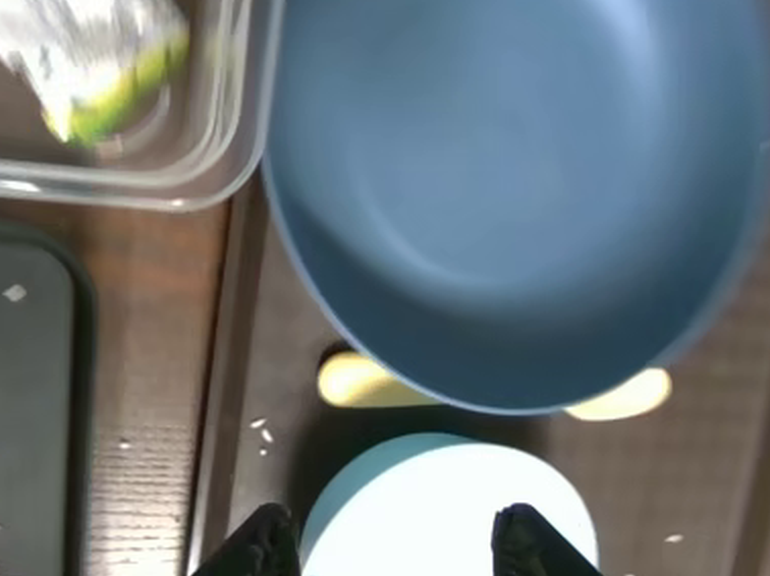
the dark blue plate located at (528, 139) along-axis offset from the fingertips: 206 millimetres
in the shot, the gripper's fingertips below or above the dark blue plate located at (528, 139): Below
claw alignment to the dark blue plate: Right by 58 millimetres; up by 13 millimetres
